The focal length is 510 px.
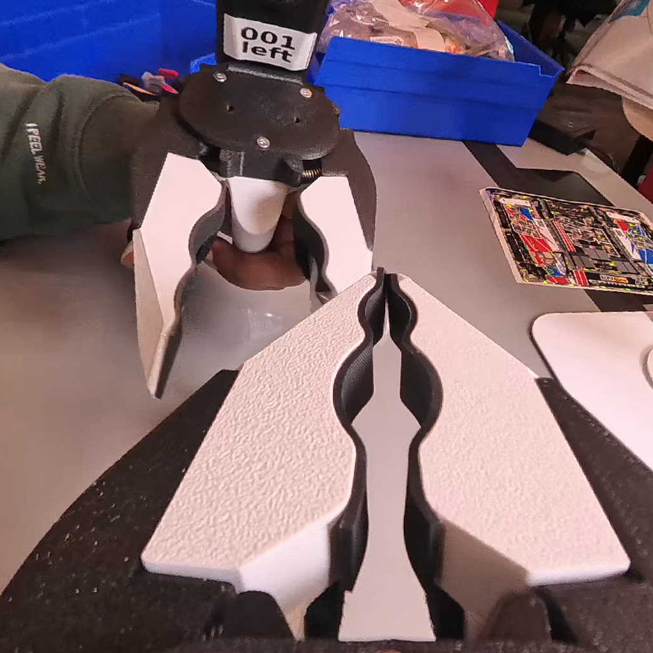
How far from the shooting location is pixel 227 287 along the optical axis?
15.11 inches

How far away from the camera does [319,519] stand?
7.0cm

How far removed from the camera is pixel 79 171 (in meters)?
0.337

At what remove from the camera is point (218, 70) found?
0.250 meters

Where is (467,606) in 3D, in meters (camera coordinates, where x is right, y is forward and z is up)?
(0.021, 0.073, -0.040)

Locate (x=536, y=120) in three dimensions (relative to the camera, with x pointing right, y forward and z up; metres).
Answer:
(0.286, 0.656, 0.278)

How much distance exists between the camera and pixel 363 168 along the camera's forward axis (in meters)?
0.247

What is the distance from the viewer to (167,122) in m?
0.234

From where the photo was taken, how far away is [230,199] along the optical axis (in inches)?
10.03

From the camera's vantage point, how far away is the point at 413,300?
0.384ft

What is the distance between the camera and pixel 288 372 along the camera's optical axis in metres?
0.098
